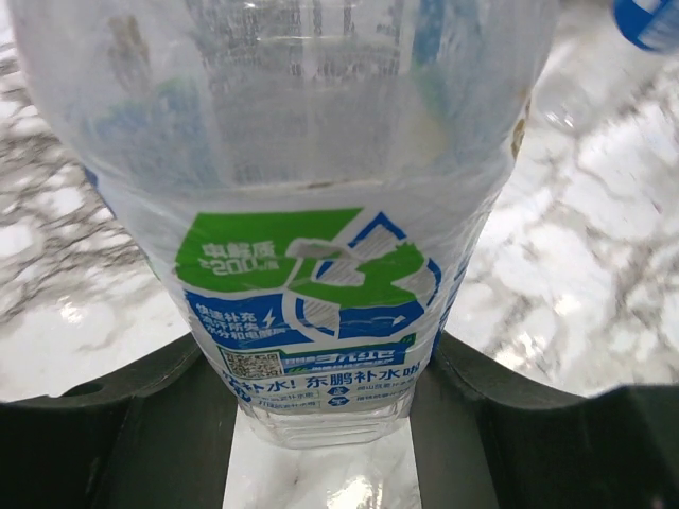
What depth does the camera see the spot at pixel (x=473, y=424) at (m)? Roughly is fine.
0.07
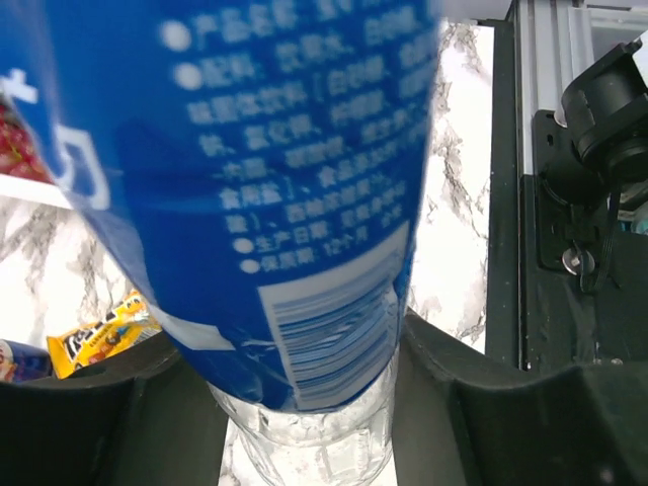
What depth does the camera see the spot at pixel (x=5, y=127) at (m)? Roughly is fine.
0.37
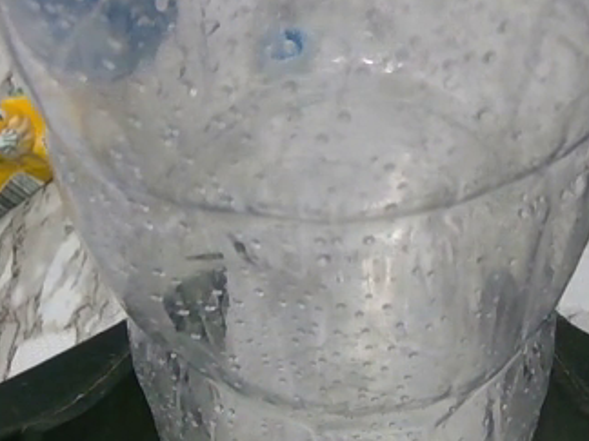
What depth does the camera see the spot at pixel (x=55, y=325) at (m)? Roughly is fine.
0.36
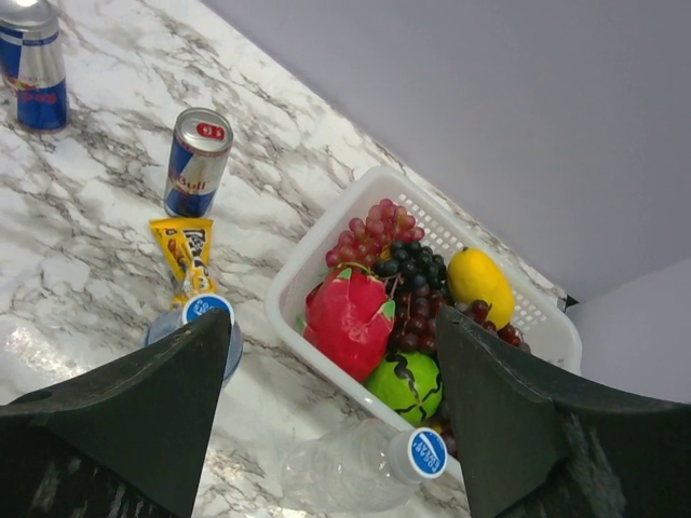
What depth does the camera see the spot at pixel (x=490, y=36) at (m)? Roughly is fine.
0.52
